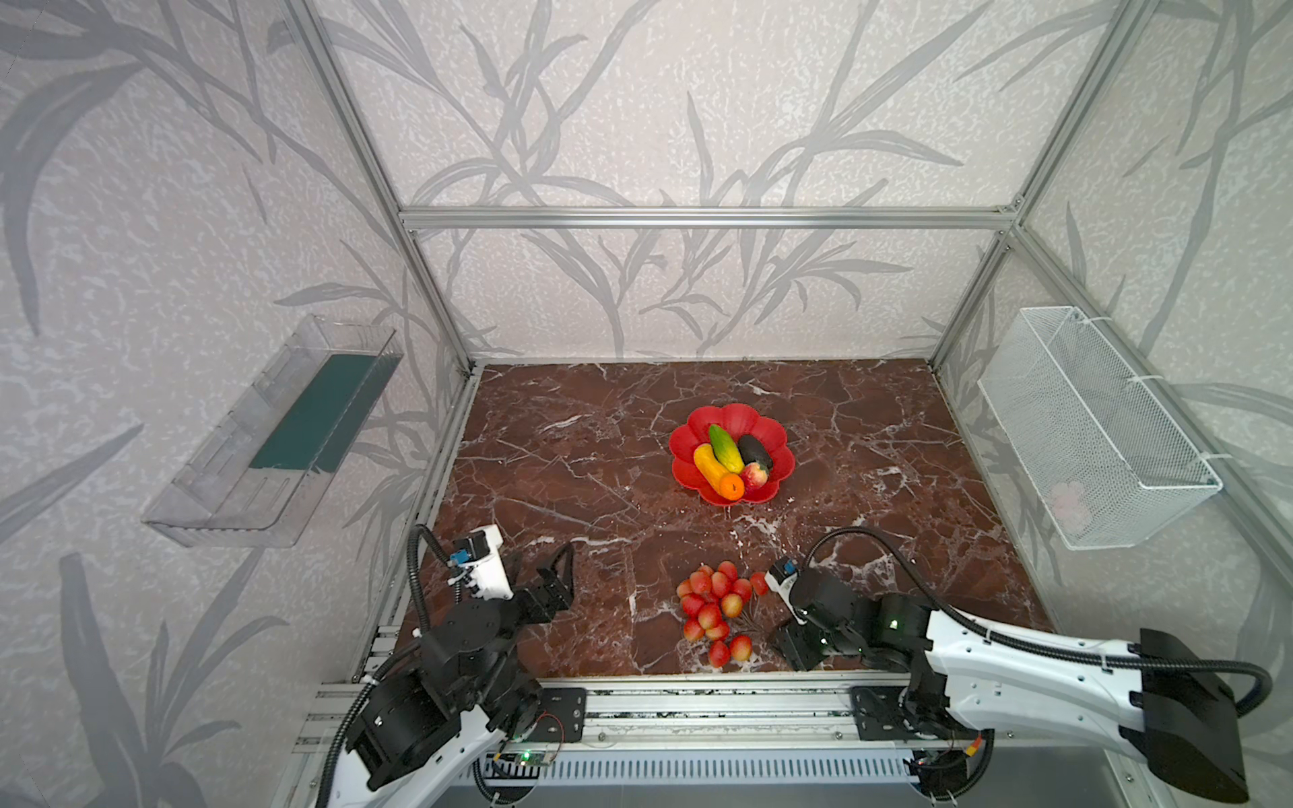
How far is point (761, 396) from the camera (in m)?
1.169
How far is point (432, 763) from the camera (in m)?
0.606
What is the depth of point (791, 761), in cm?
72.2
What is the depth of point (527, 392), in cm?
118.2
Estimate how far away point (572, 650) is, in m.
0.819
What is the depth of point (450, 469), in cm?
104.3
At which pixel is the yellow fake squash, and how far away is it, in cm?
(706, 460), 100.9 cm
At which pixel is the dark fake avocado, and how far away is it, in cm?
(751, 450), 102.1 cm
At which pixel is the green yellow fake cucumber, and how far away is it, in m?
(724, 450), 1.022 m
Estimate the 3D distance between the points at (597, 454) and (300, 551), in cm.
52.2
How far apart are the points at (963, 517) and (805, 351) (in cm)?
52.0
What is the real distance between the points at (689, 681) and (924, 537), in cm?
51.3
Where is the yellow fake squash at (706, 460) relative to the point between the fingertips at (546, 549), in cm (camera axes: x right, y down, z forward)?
24.5, -9.5, 29.7
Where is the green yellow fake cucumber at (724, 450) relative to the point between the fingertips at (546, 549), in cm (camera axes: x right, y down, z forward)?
28.4, -11.4, 31.0
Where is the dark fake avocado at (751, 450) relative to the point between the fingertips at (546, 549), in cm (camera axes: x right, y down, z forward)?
33.8, -11.4, 30.9
